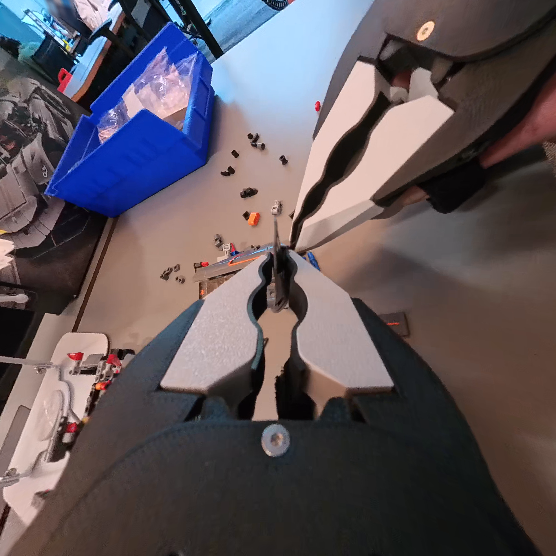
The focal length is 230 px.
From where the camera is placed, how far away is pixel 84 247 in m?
0.452

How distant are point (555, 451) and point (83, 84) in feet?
8.246

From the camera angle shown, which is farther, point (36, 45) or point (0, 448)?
point (36, 45)

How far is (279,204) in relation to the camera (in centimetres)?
24.9

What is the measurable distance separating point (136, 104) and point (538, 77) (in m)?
0.553

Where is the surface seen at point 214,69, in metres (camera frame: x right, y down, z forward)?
(-0.129, -0.423, 0.475)

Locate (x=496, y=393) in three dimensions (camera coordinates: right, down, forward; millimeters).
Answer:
(119, 63, 127)

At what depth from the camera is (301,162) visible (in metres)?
0.261

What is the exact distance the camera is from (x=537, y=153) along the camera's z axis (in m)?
0.154

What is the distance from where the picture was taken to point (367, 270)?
184mm

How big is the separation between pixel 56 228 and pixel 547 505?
2.105ft

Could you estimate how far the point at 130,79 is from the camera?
42.5 centimetres

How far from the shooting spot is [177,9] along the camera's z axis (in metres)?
2.700

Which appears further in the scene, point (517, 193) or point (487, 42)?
point (517, 193)

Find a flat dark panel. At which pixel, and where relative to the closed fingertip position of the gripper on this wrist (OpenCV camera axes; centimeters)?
[279,283], offset (0.1, 1.9, -1.1)

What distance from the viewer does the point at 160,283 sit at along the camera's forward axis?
31.8 cm

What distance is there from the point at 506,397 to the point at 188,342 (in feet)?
0.540

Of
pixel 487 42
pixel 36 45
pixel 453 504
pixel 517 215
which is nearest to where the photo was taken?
pixel 453 504
